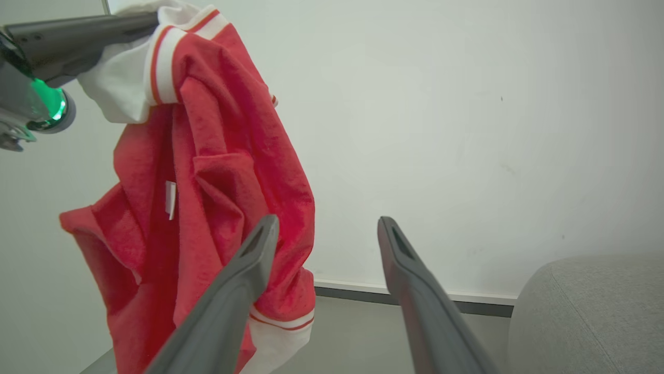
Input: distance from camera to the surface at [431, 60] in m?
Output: Approximately 0.573 m
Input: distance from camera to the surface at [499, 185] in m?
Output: Approximately 0.615 m
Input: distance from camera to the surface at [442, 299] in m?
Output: Approximately 0.069 m
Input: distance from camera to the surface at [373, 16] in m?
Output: Approximately 0.580 m
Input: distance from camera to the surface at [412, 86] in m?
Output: Approximately 0.605 m
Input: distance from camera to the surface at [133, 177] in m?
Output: Approximately 0.155 m
